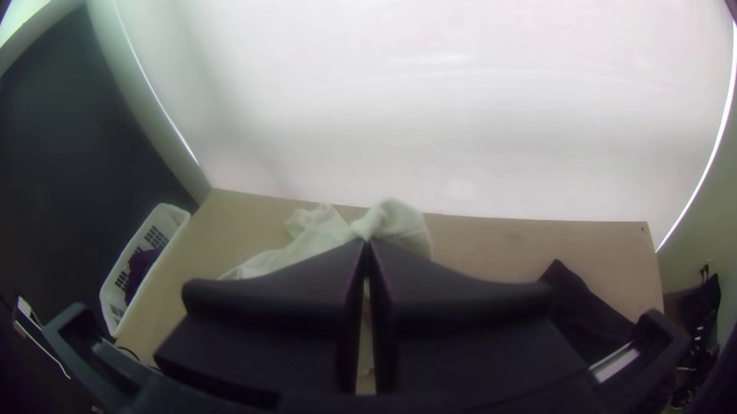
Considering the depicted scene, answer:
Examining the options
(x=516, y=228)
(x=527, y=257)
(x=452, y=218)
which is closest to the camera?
(x=527, y=257)

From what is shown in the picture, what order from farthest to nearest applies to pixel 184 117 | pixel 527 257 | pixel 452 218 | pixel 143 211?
pixel 143 211, pixel 184 117, pixel 452 218, pixel 527 257

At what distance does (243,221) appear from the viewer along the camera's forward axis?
638 millimetres

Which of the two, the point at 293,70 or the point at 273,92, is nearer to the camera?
the point at 293,70

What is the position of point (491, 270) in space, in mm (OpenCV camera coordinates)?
(197, 152, 373)

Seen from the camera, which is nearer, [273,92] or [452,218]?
[452,218]

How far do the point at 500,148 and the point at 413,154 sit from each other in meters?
0.187

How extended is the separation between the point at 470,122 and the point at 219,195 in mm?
775

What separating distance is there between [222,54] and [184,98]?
354 millimetres

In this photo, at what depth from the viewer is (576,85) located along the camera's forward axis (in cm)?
32.1

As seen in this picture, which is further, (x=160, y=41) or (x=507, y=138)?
(x=160, y=41)

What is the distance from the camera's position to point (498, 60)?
1.183ft

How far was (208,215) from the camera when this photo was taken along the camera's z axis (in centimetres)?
71.4

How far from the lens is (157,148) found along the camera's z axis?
1260 mm

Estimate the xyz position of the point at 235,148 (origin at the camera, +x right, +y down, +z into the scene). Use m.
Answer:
(-0.466, -0.096, 0.834)

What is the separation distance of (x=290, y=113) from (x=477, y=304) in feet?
2.119

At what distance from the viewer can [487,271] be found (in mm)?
374

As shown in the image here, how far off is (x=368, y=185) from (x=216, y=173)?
0.780 metres

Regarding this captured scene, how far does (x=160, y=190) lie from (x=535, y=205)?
6.274 ft

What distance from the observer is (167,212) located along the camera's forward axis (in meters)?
0.882

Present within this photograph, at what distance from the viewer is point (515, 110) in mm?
407

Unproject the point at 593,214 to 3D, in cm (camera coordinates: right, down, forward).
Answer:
(53.2, 9.1, 45.0)

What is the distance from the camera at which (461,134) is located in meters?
0.486
